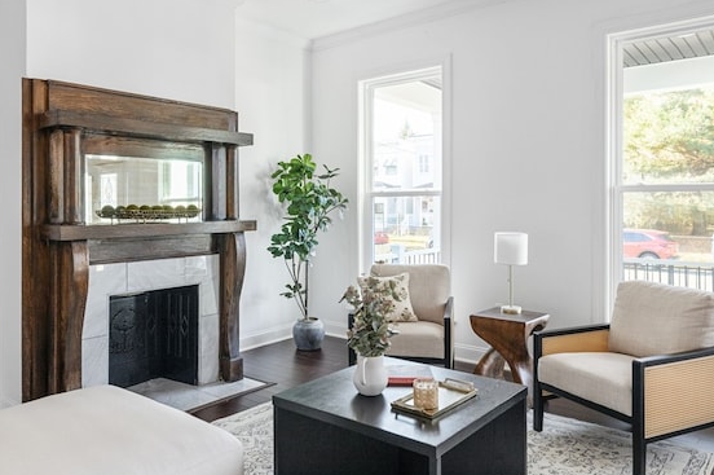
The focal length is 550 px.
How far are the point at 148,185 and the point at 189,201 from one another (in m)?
0.33

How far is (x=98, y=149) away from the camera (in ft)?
11.4

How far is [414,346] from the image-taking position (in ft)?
12.8

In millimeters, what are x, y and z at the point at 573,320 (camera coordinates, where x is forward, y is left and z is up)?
(4181, -1608, -614)

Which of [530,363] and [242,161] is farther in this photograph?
[242,161]

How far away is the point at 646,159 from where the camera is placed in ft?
13.1

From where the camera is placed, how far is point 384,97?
5.40m

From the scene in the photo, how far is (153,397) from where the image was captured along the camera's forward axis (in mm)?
3745

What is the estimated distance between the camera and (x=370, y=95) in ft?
17.9

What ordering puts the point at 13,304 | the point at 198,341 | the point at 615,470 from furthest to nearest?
the point at 198,341
the point at 13,304
the point at 615,470

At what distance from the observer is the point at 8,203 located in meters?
3.35

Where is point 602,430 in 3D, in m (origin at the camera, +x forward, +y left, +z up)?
(3.25, -1.41, -1.11)

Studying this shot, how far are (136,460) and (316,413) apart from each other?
780 millimetres

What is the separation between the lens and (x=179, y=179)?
3965mm

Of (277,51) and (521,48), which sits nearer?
(521,48)

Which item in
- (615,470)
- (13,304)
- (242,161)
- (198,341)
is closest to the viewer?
(615,470)

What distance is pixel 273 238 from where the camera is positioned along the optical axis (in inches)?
195

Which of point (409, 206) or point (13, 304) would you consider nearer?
point (13, 304)

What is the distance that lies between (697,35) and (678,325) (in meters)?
2.06

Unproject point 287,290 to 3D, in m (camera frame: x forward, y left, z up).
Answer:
(5.50, 0.69, -0.53)

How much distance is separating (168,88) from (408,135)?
7.30ft

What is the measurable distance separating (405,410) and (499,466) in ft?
2.23

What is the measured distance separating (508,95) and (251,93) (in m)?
2.29
